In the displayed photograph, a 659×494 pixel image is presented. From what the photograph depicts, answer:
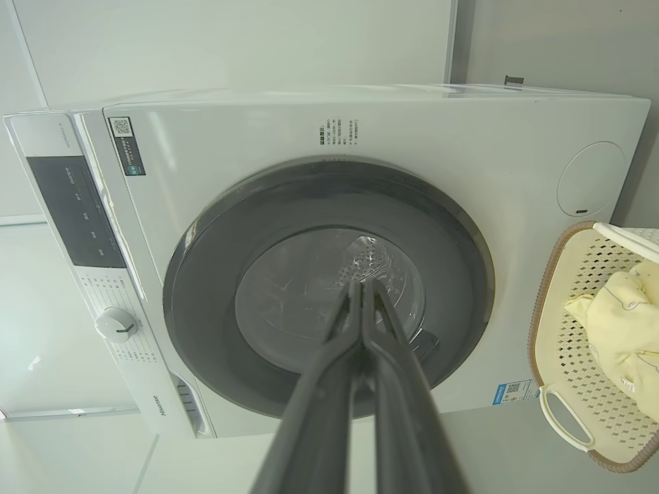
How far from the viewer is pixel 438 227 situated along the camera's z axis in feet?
1.385

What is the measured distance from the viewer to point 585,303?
0.460m

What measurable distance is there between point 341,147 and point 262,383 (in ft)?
1.328

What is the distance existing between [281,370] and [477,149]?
466mm

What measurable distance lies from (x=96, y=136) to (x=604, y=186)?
64.8 centimetres

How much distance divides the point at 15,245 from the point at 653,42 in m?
1.535

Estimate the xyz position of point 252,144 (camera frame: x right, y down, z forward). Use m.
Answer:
(-0.088, -0.118, 0.405)

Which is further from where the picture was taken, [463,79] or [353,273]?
[463,79]

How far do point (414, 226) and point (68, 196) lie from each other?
419 mm

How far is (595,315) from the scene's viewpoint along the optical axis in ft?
1.367

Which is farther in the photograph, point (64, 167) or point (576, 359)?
point (576, 359)

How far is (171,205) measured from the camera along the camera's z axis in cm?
43.6

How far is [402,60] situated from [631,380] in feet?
2.926

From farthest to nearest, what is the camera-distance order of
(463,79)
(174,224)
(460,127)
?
1. (463,79)
2. (174,224)
3. (460,127)

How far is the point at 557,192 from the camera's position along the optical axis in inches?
17.57

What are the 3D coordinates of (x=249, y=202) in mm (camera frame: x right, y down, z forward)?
(-89, -49, 394)

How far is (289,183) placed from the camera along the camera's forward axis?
0.382 m

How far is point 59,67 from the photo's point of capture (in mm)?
875

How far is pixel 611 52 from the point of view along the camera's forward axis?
19.18 inches

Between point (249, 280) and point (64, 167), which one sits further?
point (249, 280)

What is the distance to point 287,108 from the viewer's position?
38.5 centimetres

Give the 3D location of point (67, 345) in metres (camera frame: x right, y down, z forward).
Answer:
(-0.910, 0.344, 1.265)

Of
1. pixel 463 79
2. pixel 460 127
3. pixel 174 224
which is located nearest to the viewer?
pixel 460 127
